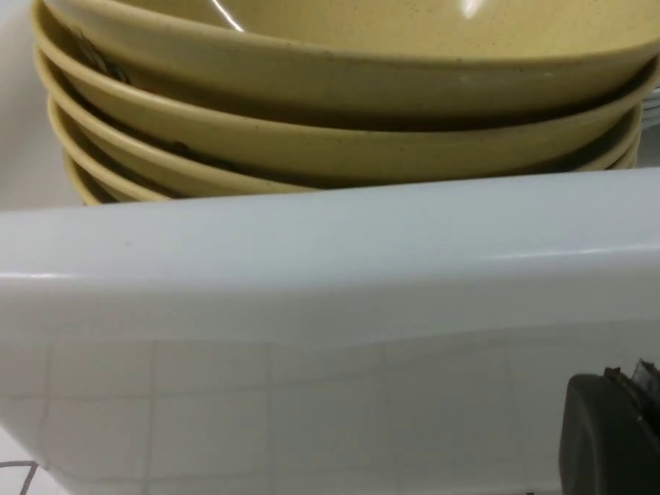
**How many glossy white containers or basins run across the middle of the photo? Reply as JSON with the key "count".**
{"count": 1}

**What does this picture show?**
A stack of yellowish bowls sits behind the rim of a glossy white container or basin, with part of a dark object at the lower right.

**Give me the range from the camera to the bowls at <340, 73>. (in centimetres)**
15.3 cm

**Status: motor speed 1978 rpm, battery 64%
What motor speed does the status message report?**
1978 rpm

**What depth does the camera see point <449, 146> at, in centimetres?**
16.5 cm

